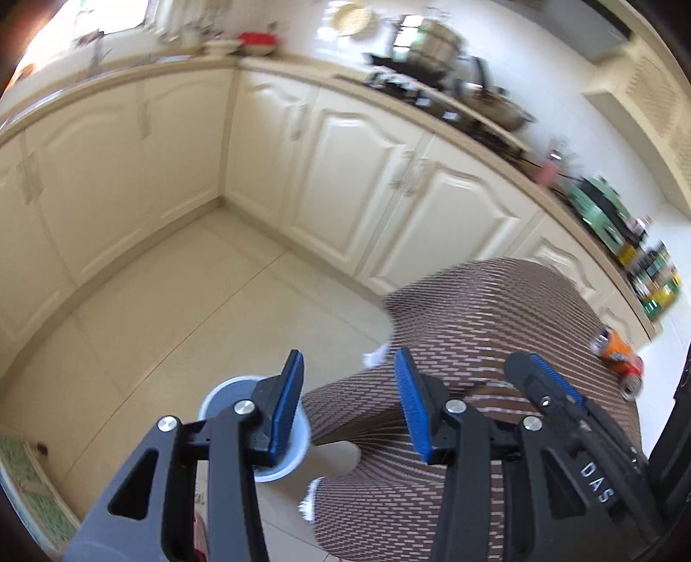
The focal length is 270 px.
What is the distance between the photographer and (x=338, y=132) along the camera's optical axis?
0.761 meters

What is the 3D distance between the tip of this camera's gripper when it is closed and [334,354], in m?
0.856

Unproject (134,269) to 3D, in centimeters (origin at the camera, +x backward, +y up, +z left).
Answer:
(-86.0, 8.3, 90.5)

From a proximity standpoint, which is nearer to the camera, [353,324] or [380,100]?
[380,100]

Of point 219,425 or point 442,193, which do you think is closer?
point 219,425

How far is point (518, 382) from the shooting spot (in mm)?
119

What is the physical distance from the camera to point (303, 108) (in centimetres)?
75.3

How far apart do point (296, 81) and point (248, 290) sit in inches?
32.01

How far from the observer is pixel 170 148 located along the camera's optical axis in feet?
2.406

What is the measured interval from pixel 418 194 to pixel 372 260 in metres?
0.330

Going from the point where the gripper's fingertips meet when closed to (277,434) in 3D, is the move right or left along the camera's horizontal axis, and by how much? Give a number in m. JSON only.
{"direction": "left", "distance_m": 0.021}

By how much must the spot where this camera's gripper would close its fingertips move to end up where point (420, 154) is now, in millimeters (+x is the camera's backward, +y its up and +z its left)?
(-560, 432, -215)

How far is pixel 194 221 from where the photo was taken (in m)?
1.135

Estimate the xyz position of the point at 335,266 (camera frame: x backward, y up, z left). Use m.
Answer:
(-1.125, 0.098, 0.051)

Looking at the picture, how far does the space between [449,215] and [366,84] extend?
53.1 centimetres

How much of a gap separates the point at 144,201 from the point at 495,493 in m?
1.216

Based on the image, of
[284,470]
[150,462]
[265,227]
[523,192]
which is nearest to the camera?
[150,462]

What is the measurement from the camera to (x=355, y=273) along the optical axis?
110.0 cm

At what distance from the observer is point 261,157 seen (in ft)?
3.134

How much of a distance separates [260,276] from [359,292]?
17.19 inches

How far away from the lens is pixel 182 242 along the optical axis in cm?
104.1

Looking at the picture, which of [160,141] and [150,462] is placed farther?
[160,141]

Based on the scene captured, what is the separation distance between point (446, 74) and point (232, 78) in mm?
843

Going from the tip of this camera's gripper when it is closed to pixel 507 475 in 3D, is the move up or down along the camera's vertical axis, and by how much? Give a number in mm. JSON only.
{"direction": "down", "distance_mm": 19}

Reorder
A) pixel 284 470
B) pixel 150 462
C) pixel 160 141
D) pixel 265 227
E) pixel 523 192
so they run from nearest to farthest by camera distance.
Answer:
pixel 150 462
pixel 284 470
pixel 523 192
pixel 160 141
pixel 265 227

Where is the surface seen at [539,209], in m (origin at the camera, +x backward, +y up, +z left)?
(-0.599, 0.233, -0.557)

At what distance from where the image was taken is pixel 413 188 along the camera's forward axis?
77.1 centimetres
